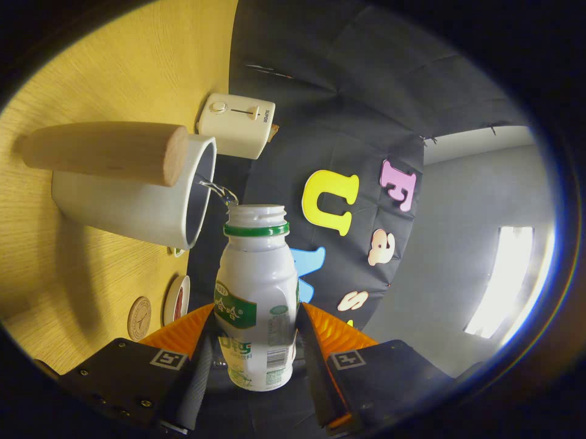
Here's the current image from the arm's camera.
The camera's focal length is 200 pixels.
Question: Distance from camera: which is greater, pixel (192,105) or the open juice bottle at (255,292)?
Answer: Pixel (192,105)

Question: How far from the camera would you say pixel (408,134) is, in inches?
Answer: 54.2 in

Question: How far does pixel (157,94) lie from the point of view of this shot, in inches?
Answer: 6.9 in

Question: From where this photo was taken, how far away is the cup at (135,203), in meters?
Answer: 0.076 m

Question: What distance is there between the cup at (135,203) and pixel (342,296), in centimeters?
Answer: 129.0 cm

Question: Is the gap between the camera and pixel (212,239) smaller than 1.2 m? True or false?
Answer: True

